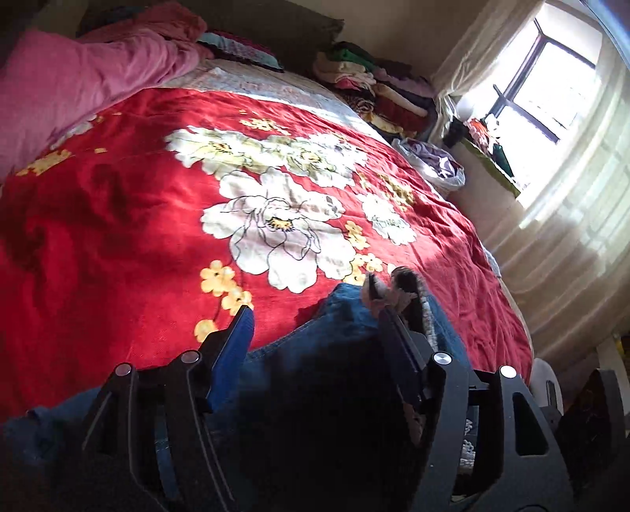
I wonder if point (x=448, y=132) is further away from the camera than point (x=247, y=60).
Yes
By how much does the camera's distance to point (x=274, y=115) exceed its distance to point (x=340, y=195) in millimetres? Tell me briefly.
150mm.
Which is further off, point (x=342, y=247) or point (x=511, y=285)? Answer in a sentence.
Point (x=511, y=285) is further.
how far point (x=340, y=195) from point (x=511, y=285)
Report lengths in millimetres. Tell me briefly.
roughly 1569mm
